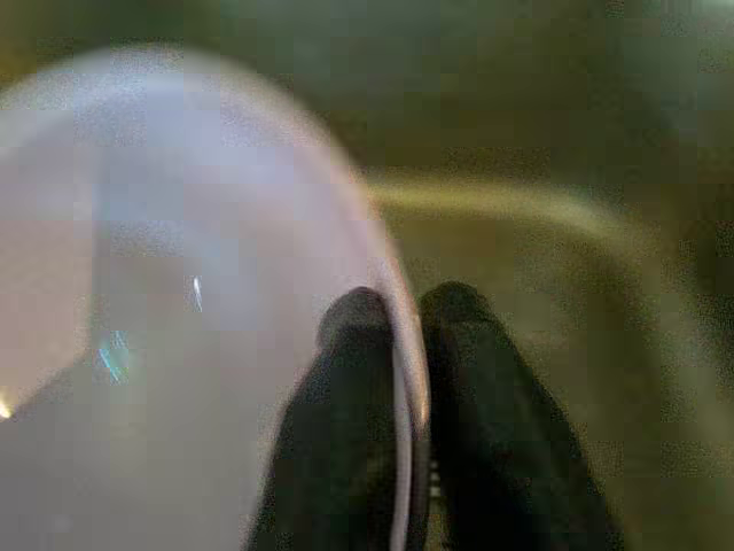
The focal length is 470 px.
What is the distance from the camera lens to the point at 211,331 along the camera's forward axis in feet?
0.380

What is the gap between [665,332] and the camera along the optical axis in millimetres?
245

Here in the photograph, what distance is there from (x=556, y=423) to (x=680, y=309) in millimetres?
234

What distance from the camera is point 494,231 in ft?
0.951

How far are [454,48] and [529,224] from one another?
0.118 metres

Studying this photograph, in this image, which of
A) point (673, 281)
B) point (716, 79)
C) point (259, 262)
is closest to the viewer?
point (259, 262)

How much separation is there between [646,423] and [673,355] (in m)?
0.039

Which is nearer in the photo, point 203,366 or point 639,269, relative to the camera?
point 203,366

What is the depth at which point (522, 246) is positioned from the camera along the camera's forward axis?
0.941 feet

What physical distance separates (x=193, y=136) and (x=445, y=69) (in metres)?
0.159

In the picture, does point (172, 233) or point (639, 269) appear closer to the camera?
point (172, 233)

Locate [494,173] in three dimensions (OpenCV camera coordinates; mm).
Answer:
(76, -57, 276)

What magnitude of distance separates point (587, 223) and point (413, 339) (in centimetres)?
24.2

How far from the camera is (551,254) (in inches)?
11.17

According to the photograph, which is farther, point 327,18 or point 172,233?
point 327,18

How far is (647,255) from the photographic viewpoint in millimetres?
261

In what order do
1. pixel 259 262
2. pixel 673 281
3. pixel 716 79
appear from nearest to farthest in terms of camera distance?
pixel 259 262 < pixel 716 79 < pixel 673 281

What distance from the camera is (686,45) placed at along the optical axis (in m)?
0.204

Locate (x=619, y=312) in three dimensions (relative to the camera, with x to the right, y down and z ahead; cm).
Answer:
(14.4, 2.5, 26.1)

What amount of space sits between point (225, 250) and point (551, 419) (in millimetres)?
86

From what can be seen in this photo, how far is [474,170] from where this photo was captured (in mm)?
276

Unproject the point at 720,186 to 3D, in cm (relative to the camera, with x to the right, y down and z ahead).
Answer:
(17.5, -4.1, 22.7)

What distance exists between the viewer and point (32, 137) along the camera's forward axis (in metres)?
0.110
